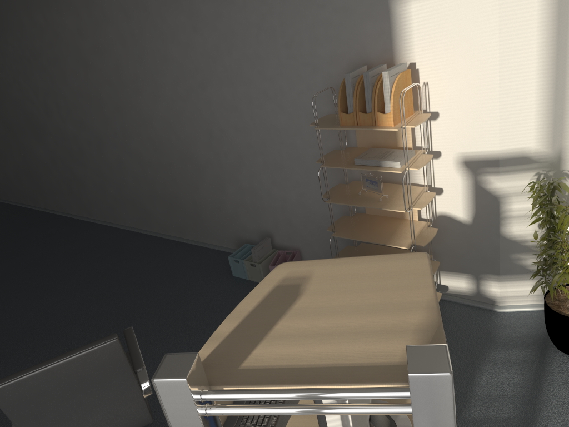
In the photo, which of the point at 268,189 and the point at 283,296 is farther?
the point at 268,189

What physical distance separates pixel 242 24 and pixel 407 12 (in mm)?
1236

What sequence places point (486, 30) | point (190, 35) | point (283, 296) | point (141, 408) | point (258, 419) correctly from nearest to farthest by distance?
1. point (283, 296)
2. point (258, 419)
3. point (141, 408)
4. point (486, 30)
5. point (190, 35)

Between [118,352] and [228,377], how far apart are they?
45.5 inches

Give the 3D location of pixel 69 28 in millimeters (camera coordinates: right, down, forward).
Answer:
(-2054, -1772, 4713)

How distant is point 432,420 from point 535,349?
2.43m

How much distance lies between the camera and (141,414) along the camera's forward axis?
7.34 ft

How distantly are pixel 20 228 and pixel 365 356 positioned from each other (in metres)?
6.48

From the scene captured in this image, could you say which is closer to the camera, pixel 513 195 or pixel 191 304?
pixel 513 195

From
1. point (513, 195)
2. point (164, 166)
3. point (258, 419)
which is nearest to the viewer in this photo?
point (258, 419)

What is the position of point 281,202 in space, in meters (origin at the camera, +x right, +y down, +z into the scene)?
(-0.03, -0.09, 4.06)

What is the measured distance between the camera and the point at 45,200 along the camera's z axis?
674cm

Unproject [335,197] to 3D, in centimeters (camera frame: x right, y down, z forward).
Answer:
(34, -10, 324)

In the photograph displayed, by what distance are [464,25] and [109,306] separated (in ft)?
11.3

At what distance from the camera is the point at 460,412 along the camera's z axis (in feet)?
8.54

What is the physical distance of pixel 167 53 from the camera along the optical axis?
4.07m

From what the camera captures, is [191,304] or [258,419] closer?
[258,419]

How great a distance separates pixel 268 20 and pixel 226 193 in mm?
1606

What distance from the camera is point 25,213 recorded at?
691 centimetres

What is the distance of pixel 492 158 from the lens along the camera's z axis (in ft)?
9.41

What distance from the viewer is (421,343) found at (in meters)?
1.01

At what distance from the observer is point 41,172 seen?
6442mm

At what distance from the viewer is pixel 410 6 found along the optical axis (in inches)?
109
